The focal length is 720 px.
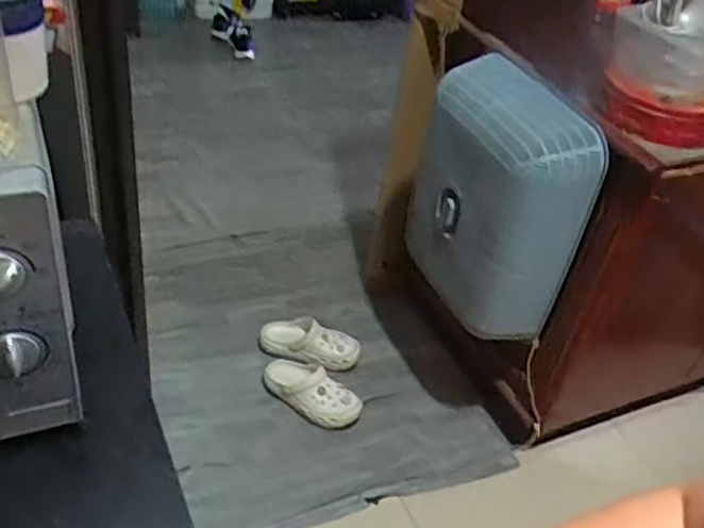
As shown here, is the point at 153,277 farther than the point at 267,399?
Yes

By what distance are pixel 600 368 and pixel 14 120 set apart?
1.470 metres

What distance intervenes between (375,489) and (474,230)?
60.7 centimetres

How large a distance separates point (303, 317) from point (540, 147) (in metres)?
0.838

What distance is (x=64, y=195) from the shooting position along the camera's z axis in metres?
0.887

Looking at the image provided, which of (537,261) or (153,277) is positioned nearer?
(537,261)

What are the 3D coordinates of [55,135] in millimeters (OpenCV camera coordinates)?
(-349, -151, 846)

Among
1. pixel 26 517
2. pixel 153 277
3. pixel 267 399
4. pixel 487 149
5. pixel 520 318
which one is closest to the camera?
pixel 26 517

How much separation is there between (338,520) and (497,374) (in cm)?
49.5

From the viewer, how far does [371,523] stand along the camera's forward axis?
4.823 ft

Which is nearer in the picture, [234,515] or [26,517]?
[26,517]

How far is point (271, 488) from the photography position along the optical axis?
5.036 feet

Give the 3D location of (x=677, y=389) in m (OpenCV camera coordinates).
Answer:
(0.794, 0.304, 1.748)

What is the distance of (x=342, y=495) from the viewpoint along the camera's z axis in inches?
61.05

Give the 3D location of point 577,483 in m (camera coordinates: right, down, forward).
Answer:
(0.518, 0.504, 1.646)

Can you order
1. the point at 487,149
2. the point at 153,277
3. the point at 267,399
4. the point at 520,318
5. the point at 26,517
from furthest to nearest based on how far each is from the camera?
1. the point at 153,277
2. the point at 267,399
3. the point at 520,318
4. the point at 487,149
5. the point at 26,517

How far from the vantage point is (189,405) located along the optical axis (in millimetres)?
1683

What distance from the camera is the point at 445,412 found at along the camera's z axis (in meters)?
1.744

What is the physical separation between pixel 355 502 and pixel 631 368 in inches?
28.47

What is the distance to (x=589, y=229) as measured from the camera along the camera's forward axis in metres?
1.352

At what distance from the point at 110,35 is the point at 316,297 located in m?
1.248

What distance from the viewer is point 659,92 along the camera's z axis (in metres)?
1.192

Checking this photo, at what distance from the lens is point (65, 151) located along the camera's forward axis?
33.79 inches
